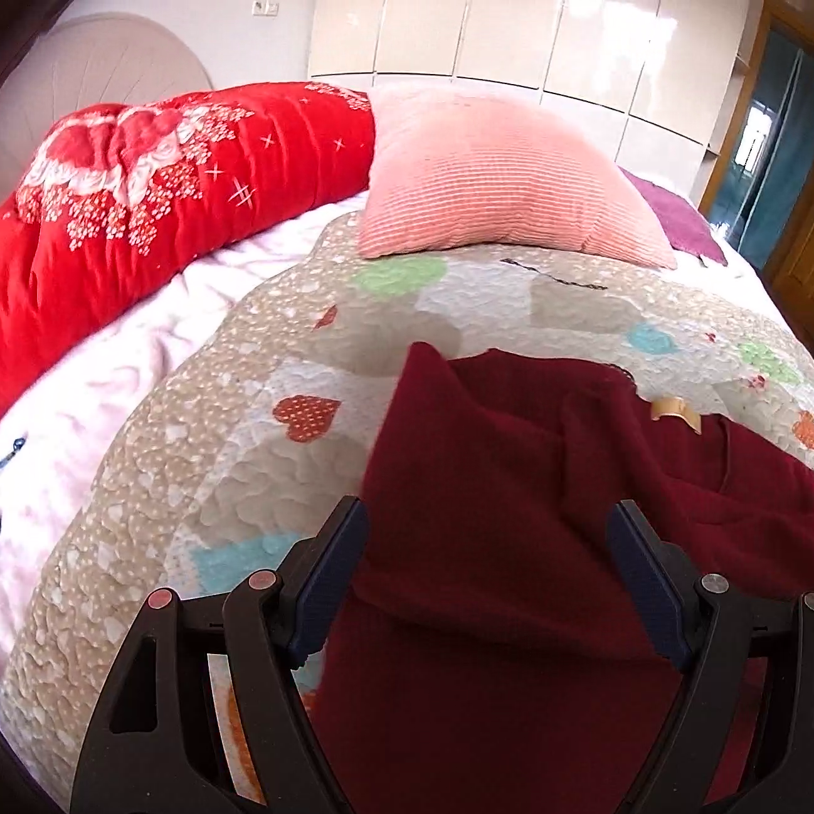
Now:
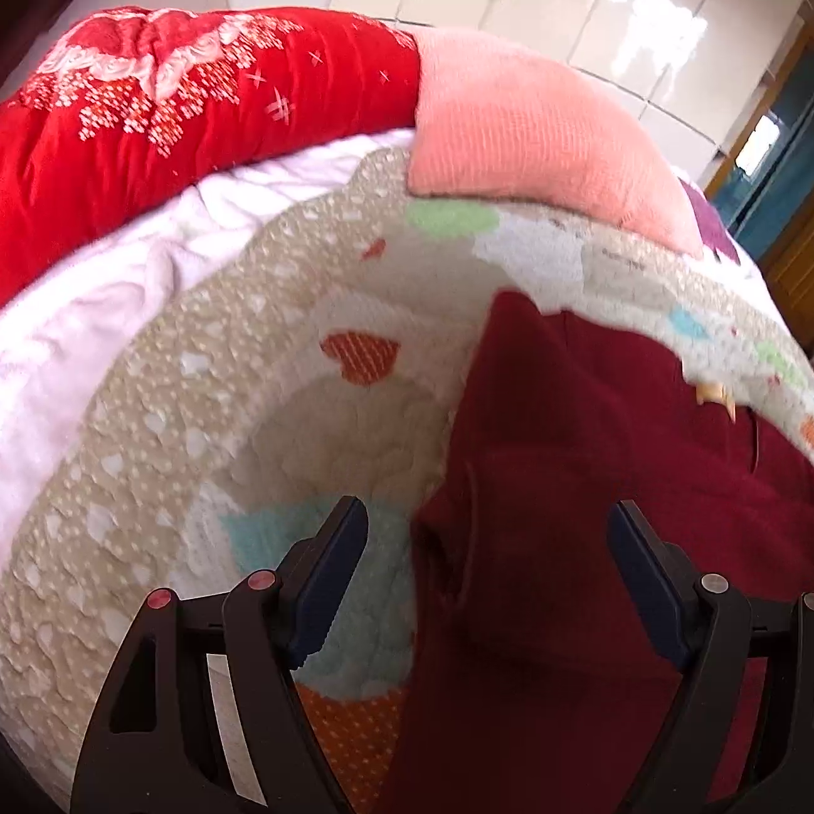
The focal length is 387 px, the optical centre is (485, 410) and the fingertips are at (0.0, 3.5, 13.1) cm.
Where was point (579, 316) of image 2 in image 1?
[509, 353]
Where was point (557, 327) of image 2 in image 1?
[467, 369]
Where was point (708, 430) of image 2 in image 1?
[661, 448]
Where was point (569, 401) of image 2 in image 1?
[467, 441]
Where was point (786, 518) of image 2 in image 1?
[757, 530]
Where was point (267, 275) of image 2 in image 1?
[233, 353]
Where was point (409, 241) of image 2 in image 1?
[359, 304]
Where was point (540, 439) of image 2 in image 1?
[437, 478]
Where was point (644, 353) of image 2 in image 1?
[578, 380]
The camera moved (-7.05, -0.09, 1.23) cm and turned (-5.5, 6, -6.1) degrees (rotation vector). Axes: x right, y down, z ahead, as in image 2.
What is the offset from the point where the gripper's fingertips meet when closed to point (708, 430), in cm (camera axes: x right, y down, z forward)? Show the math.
Match in image 1: (661, 448)
Lens distortion: too large to triangulate
Depth by eye ≈ 25.3 cm
Right of the camera ≈ 16.6 cm
Down from the camera ≈ 1.5 cm
Offset = (right, down, depth) - fingertips = (16.6, 1.5, 25.3) - (0.0, 3.5, 13.1) = (16.6, -2.0, 12.2) cm
Is that point where the fingertips would close? no
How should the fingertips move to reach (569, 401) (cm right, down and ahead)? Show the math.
Match in image 1: (467, 441)
Lens distortion: small
Corrected for the turn = (467, 441) rotated by (5.5, -6, 6.1) degrees = (425, 400)
Parallax in x = 425 - 569 = -144 px
Pixels from centre = 425 - 485 = -60 px
Depth = (focal length × move right - pixels from centre × move ahead) / parallax = (387 × (-7.05) - (-60) × 1.23) / (-144) = (-2728.35 - (-73.8)) / (-144) = -2654.55 / (-144) = 18.4 cm
Right of the camera = (x - centre x) × depth / focal length = (569 - 485) × 18.4 / 387 = 4.0 cm
Down from the camera = (y - centre y) × depth / focal length = (401 - 410) × 18.4 / 387 = -0.4 cm
Offset = (right, down, depth) - fingertips = (4.0, -0.4, 18.4) - (0.0, 3.5, 13.1) = (4.0, -3.9, 5.3) cm
Is that point where the fingertips would close? no
